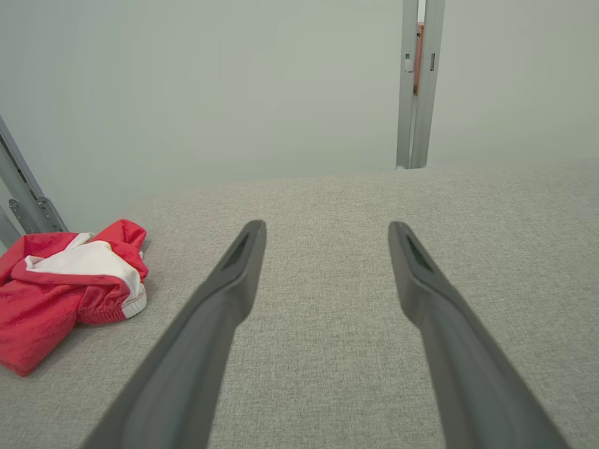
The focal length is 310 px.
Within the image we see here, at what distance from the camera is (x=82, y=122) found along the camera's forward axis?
2.470ft

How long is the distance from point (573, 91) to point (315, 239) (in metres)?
0.752

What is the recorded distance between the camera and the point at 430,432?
0.566ft

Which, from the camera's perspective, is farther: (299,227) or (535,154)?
(535,154)

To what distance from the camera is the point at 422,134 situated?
0.715m

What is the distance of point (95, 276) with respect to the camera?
0.810 feet

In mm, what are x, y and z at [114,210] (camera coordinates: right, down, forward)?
(-525, -41, 889)

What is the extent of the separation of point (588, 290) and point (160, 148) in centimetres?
84.0

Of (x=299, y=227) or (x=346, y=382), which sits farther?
(x=299, y=227)

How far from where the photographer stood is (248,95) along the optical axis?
69.8 cm

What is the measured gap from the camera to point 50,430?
0.671 feet

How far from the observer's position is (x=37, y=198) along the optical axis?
0.871 metres

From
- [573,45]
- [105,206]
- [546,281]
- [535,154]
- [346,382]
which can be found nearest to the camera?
[346,382]

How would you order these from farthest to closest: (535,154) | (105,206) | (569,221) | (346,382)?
(105,206), (535,154), (569,221), (346,382)

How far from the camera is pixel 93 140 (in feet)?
2.549

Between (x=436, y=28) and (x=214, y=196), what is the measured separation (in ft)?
1.840

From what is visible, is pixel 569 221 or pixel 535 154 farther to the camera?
pixel 535 154

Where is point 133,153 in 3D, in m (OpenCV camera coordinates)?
(-0.423, -0.183, 0.791)

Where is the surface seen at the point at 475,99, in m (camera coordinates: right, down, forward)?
(0.402, -0.286, 0.659)

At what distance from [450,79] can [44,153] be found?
3.330 ft

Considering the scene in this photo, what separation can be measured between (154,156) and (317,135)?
1.385 ft

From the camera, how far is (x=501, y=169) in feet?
1.386

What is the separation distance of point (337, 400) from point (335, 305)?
72 mm
